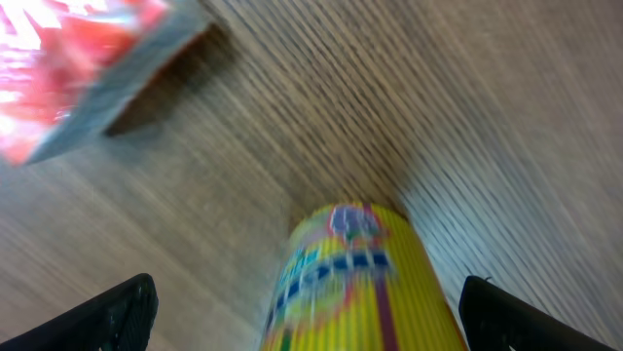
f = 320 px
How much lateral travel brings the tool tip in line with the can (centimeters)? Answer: Estimate: 1.2 centimetres to the right.
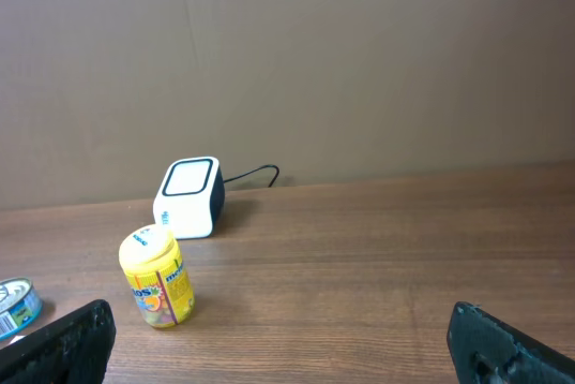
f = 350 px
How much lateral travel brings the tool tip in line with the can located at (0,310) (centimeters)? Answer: Estimate: 30.9 centimetres to the left.
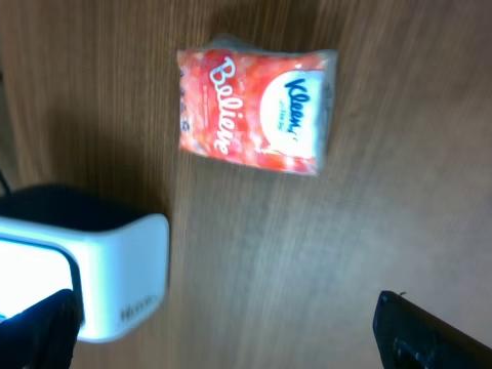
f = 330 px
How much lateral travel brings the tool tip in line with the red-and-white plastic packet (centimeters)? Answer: Estimate: 1.2 centimetres to the right.
